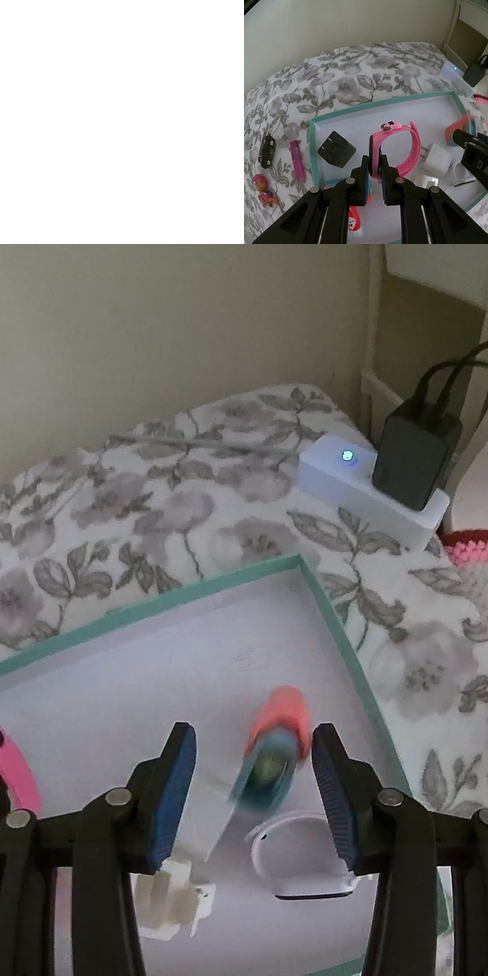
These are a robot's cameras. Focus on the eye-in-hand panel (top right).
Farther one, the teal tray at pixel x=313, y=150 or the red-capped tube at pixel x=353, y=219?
the teal tray
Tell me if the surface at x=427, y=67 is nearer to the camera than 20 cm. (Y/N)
N
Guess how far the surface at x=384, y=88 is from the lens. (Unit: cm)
23.7 cm
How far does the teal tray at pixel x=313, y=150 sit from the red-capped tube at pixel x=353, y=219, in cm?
12.2 cm
